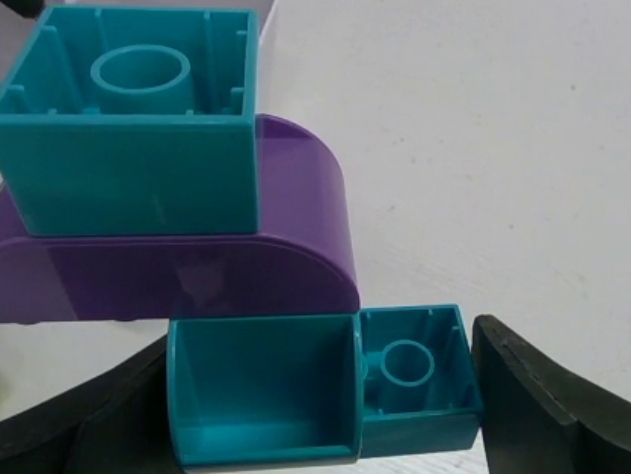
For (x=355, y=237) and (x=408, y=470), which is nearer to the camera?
(x=408, y=470)

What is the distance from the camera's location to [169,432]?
10.7cm

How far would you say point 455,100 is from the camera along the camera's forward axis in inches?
18.19

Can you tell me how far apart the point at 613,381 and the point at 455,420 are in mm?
296

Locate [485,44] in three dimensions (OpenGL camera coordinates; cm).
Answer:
(14.2, 16.1, -49.2)

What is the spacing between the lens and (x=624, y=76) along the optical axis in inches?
19.53

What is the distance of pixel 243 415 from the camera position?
115mm

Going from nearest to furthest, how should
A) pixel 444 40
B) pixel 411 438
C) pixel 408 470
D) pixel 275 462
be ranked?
pixel 275 462 < pixel 411 438 < pixel 408 470 < pixel 444 40

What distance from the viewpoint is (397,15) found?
19.42 inches

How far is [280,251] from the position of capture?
0.092 m

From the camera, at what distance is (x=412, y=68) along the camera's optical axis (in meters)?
0.471

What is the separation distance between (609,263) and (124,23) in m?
0.402

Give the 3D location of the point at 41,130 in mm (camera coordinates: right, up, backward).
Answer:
(-33, 13, -75)

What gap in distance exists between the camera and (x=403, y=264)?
39.5cm

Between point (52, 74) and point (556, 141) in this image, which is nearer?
point (52, 74)

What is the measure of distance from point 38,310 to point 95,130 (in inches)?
1.48

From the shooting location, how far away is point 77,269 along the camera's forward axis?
0.092 metres

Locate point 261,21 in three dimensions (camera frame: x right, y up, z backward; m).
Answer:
(-0.027, 0.111, -0.313)

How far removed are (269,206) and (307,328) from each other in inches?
0.92

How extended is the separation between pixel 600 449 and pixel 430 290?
32.6 cm

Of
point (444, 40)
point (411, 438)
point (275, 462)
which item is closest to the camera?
point (275, 462)

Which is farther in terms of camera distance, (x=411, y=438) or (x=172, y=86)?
(x=411, y=438)

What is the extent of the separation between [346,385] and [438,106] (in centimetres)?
38.2
